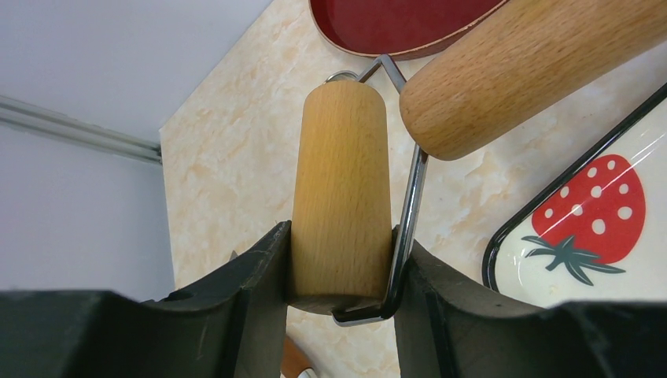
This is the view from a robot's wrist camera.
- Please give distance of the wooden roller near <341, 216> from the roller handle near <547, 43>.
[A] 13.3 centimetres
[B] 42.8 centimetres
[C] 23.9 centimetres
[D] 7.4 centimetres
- D
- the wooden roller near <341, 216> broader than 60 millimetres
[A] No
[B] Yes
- A
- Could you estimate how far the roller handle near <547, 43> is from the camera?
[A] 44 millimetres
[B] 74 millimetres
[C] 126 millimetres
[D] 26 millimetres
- B
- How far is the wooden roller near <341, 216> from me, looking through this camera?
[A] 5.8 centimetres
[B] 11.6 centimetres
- B
